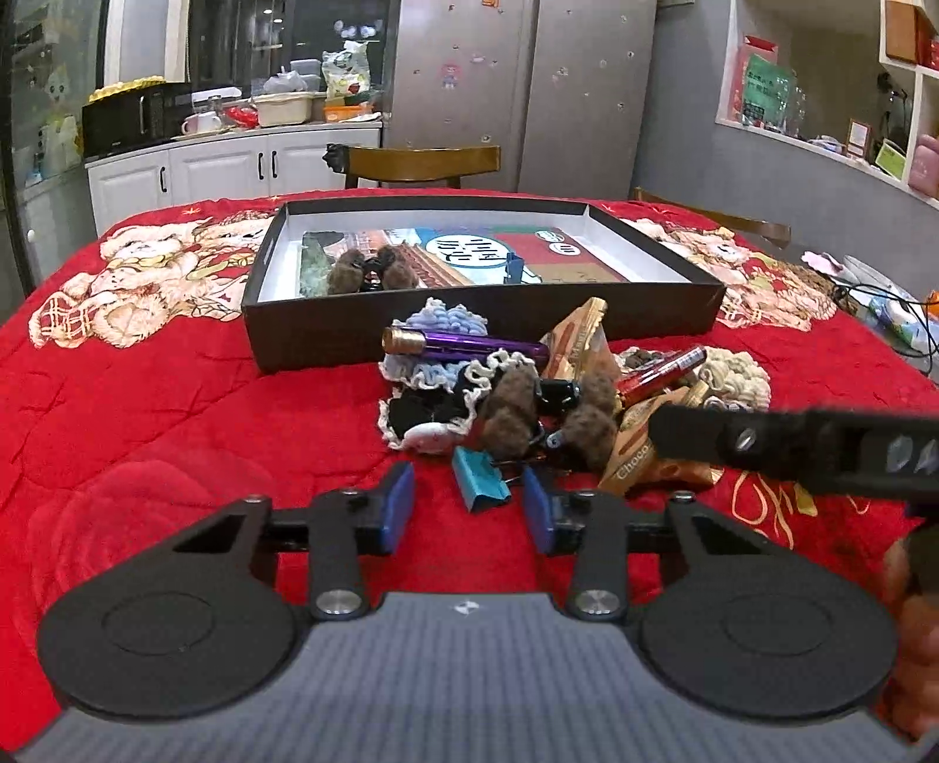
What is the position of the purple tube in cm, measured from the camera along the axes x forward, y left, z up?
[18.8, 3.0, 1.2]
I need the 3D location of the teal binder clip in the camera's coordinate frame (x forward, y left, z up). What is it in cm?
[15.7, -0.5, -4.4]
